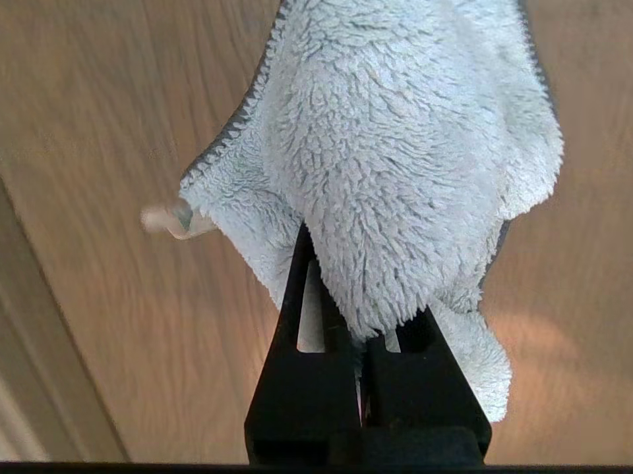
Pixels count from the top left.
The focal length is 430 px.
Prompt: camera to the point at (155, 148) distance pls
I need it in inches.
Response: Maybe 9.0 in.

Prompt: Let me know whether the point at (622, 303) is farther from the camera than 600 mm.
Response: no

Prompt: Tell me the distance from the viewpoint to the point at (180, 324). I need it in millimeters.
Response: Somewhere near 292 mm.

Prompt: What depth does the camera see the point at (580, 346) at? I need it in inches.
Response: The point at (580, 346) sits about 10.1 in away.

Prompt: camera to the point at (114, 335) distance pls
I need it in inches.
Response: Around 12.0 in.

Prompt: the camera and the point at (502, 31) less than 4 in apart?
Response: no

